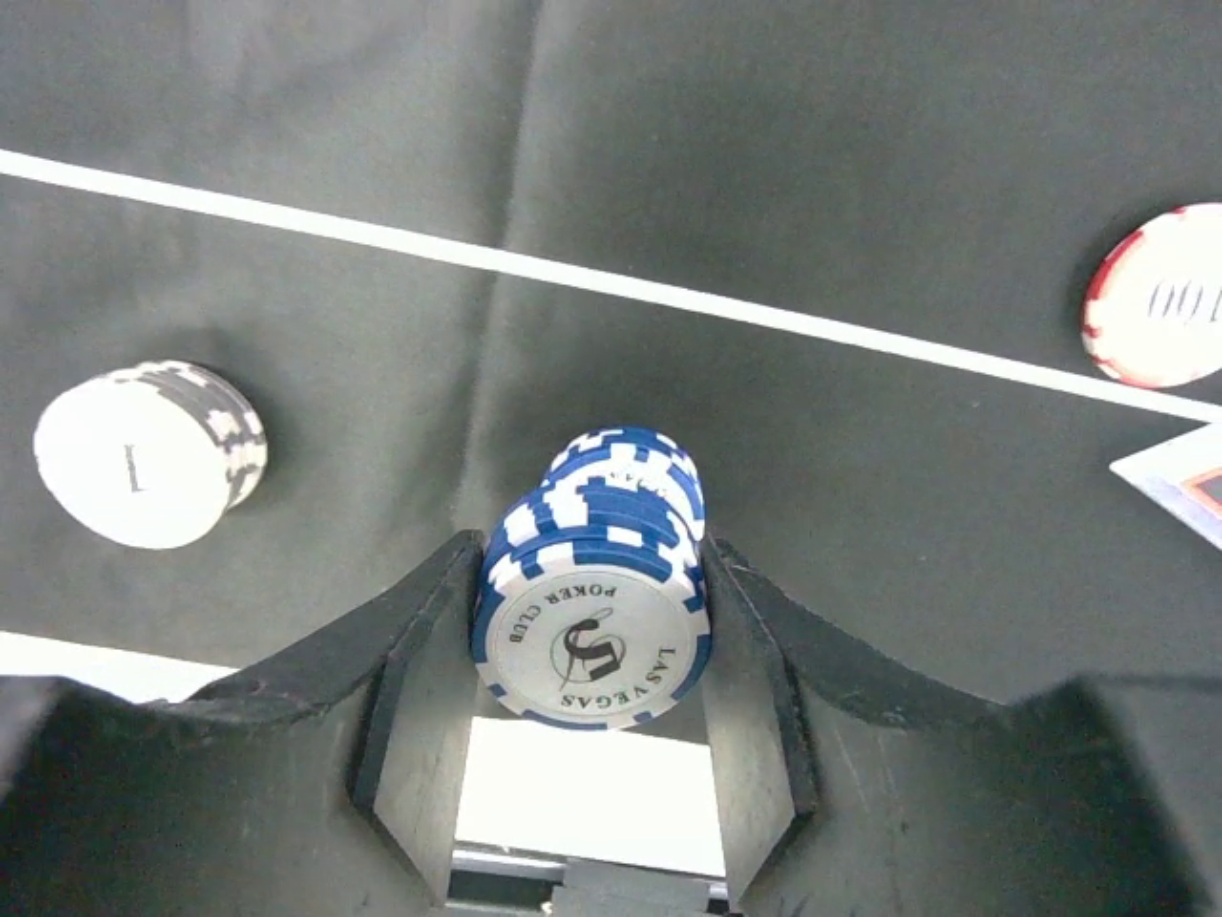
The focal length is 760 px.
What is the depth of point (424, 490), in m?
0.19
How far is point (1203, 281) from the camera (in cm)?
16.0
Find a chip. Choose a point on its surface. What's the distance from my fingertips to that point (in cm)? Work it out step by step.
Where the fingertips would meet: pixel (592, 550), depth ≈ 14.9 cm
Chip: pixel (1152, 316), depth ≈ 16.4 cm
Ahead = object depth - fingertip depth = 16.4 - 14.9 = 1.5 cm
Right of the fingertips ≈ 12.3 cm
Down from the fingertips ≈ -4.9 cm
Straight-line distance = √(ahead² + right² + down²) = √(1.5² + 12.3² + (-4.9)²) = 13.3 cm
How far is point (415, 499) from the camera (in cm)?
19.1
